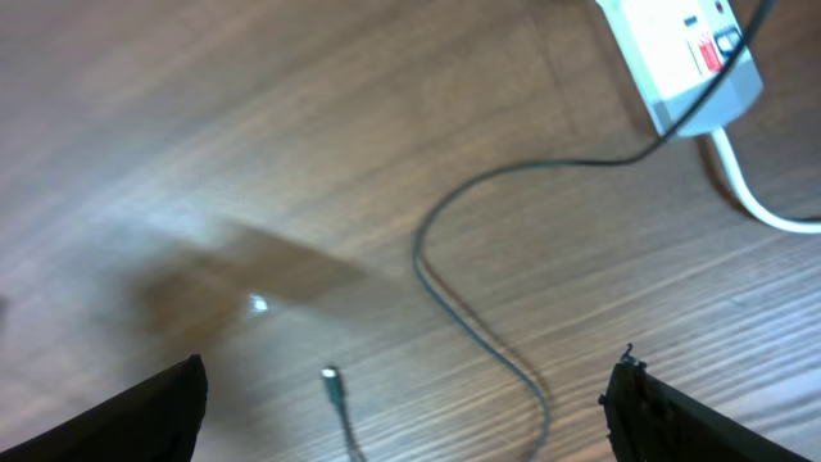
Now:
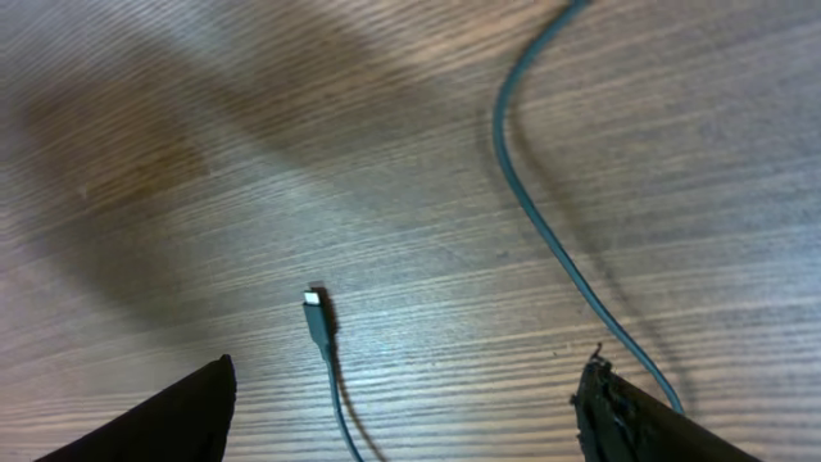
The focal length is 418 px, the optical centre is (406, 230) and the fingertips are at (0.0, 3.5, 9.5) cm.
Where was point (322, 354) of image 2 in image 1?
[336, 412]
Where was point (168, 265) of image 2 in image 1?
[232, 371]
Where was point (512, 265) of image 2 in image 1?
[450, 345]
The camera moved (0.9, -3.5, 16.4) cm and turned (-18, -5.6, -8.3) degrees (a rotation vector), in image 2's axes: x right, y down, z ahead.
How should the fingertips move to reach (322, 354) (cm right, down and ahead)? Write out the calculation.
Match in image 1: (336, 412)
Lens distortion: small
Corrected for the turn = (336, 412) rotated by (18, 5.6, 8.3) degrees = (367, 262)
Shift in y = 262 - 354 = -92 px
Pixels from centre = 262 - 230 = 32 px
Depth = (focal length × move down - pixels from centre × move ahead) / shift = (418 × (-3.5) - 32 × 16.4) / (-92) = (-1463 - 524.8) / (-92) = -1987.8 / (-92) = 21.6 cm
Right of the camera = (x - centre x) × depth / focal length = (322 - 406) × 21.6 / 418 = -4.3 cm
Down from the camera = (y - centre y) × depth / focal length = (354 - 230) × 21.6 / 418 = 6.4 cm
Offset = (right, down, depth) - fingertips = (-4.3, 6.4, 21.6) - (0.0, 3.5, 9.5) = (-4.3, 2.9, 12.1) cm
Would closing now pinch that exact spot? no
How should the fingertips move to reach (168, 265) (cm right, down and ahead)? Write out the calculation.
Match in image 1: (232, 371)
Lens distortion: small
Corrected for the turn = (232, 371) rotated by (18, 5.6, 8.3) degrees = (277, 211)
Shift in x = 277 - 168 = 109 px
Pixels from centre = 277 - 406 = -129 px
Depth = (focal length × move right - pixels from centre × move ahead) / shift = (418 × 0.9 - (-129) × 16.4) / 109 = (376.2 - (-2115.6)) / 109 = 2491.8 / 109 = 22.9 cm
Right of the camera = (x - centre x) × depth / focal length = (168 - 406) × 22.9 / 418 = -13.0 cm
Down from the camera = (y - centre y) × depth / focal length = (265 - 230) × 22.9 / 418 = 1.9 cm
Offset = (right, down, depth) - fingertips = (-13.0, 1.9, 22.9) - (0.0, 3.5, 9.5) = (-13.0, -1.6, 13.4) cm
Would closing now pinch that exact spot? no
